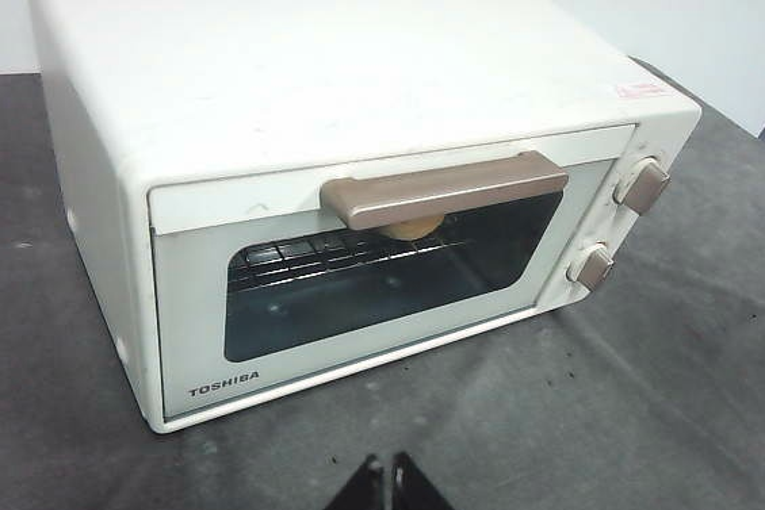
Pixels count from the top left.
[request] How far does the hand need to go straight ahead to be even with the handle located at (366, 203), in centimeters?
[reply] Measured along the approach axis, the fingertips are short of the handle located at (366, 203) by 15 cm.
